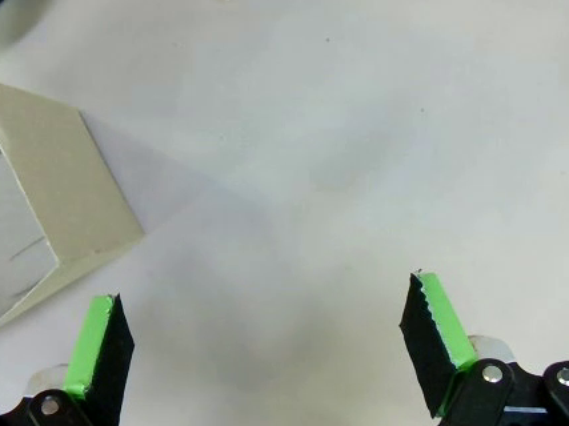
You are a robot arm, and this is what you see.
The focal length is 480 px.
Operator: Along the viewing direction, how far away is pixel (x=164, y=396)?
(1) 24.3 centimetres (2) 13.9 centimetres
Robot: 1
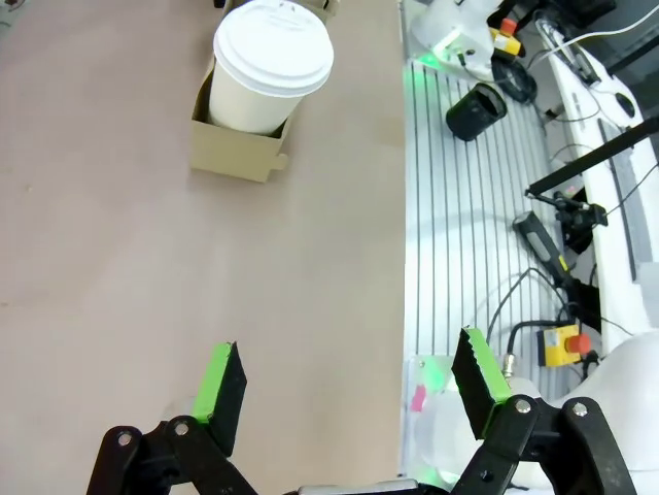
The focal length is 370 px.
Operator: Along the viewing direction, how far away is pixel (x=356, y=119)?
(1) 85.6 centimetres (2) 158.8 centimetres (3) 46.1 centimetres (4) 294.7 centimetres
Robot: 3
